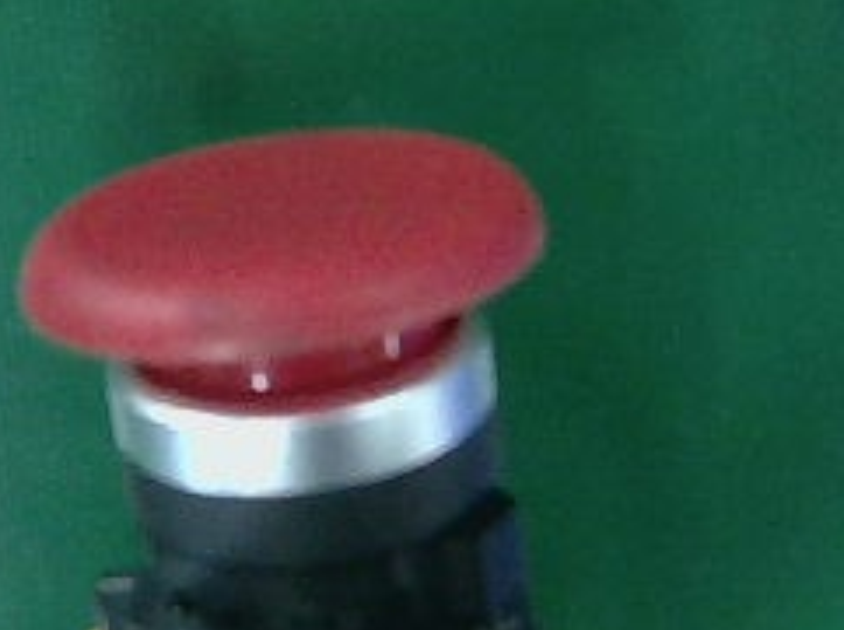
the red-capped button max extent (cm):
4.2
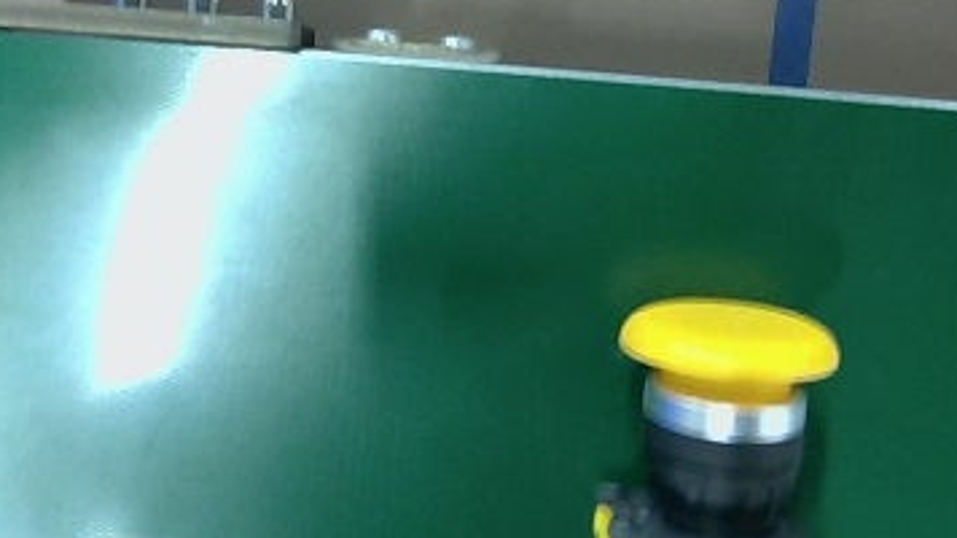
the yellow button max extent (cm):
4.1
